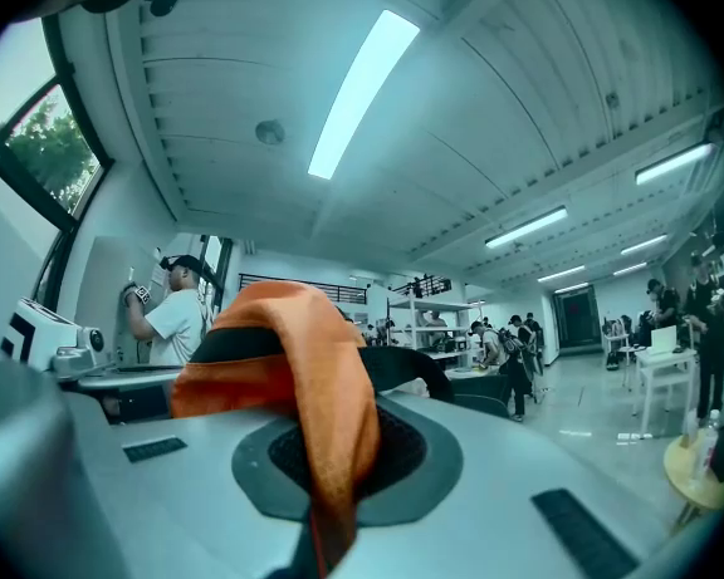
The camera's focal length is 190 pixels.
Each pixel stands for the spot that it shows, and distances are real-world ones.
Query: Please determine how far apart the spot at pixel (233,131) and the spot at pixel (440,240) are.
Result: 3.01 metres.
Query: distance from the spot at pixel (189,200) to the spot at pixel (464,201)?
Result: 3.57 metres.
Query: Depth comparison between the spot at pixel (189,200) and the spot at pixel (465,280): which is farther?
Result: The spot at pixel (465,280).
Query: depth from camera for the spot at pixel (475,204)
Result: 2.13 metres.
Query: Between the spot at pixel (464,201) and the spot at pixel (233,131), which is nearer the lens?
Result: The spot at pixel (233,131).
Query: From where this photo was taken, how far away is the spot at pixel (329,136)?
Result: 1.02 metres.
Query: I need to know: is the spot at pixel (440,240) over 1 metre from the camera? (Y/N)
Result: Y.
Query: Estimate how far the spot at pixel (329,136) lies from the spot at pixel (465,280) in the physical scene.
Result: 4.13 metres.
